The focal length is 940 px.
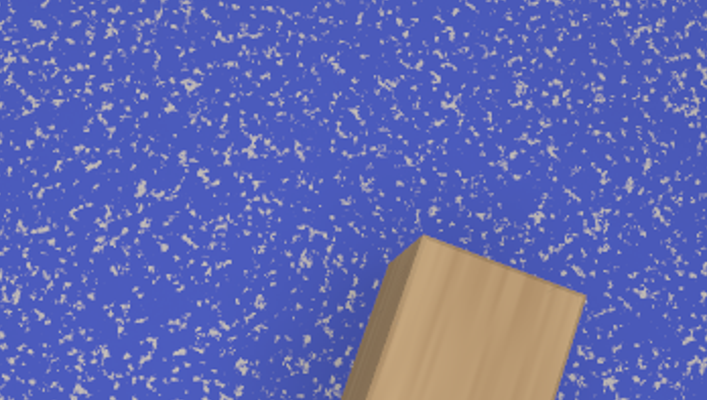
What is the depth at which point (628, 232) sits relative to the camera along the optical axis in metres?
0.262

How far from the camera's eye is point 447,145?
0.858ft

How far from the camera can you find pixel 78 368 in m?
0.240

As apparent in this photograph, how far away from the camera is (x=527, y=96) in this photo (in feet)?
0.875

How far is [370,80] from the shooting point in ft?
0.862
